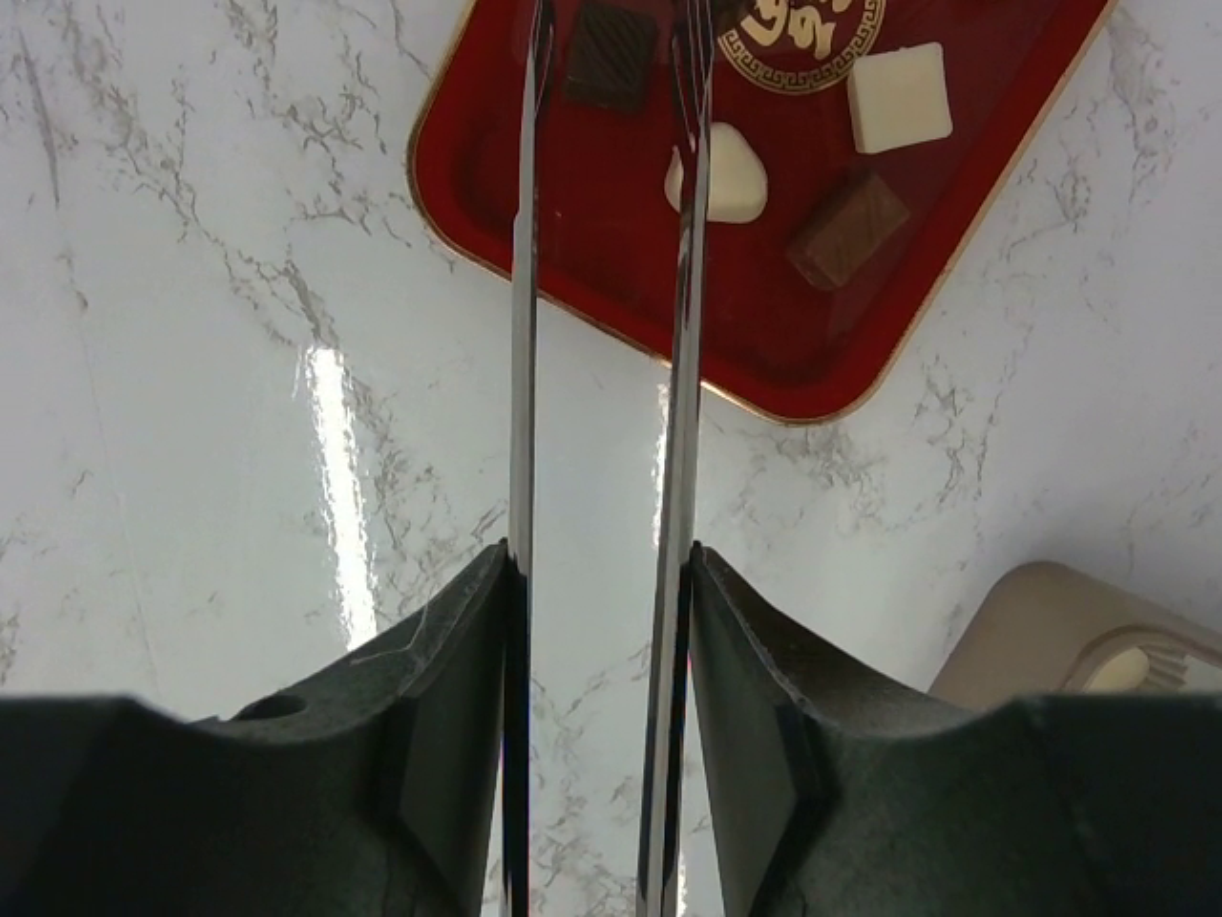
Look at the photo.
The distance separating the chocolate seen at (x=900, y=96) and the red tray seen at (x=573, y=211) is roughly 10.6 centimetres.
The chocolate measures 2.9 centimetres across.
